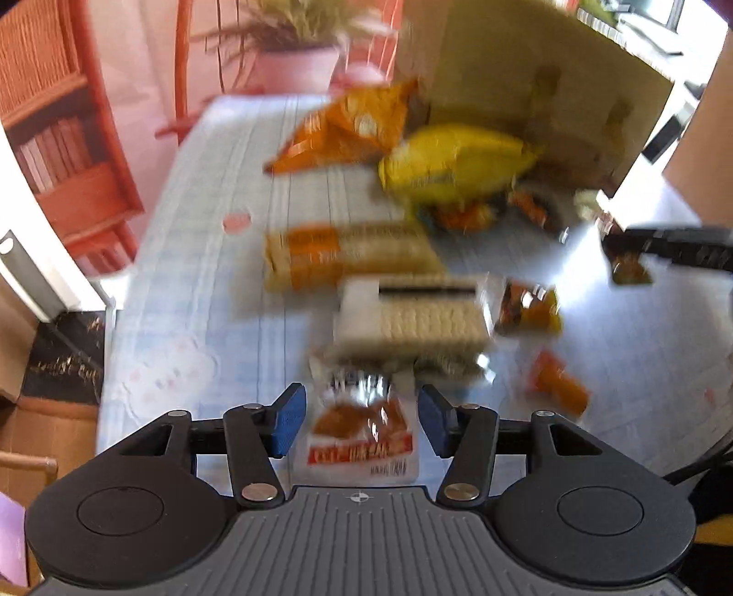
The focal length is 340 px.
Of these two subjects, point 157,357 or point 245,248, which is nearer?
point 157,357

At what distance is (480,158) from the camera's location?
22.3 centimetres

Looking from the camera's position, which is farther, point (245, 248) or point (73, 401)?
point (73, 401)

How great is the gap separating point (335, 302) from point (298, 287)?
28mm

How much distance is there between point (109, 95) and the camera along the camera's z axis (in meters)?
0.34

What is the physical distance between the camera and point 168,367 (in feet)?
0.62

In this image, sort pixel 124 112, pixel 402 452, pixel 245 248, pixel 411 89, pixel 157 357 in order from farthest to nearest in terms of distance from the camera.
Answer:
pixel 124 112 → pixel 411 89 → pixel 245 248 → pixel 157 357 → pixel 402 452

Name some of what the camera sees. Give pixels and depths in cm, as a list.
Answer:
- small red-and-white packet [362, 431]: 17.1 cm
- pale wafer pack [426, 317]: 18.9 cm

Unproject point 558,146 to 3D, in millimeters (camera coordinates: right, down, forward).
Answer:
(217, -178, 299)

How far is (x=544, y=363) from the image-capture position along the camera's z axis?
0.683 ft

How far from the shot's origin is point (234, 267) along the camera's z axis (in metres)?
0.24

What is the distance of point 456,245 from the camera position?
275 mm

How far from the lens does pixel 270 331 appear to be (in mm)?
212

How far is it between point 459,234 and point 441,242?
2.2cm

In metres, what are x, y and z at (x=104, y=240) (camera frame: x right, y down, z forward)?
(-0.498, -0.133, 0.520)

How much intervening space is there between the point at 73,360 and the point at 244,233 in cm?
82.4

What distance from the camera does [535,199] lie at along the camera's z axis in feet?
1.06

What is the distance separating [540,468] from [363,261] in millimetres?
168
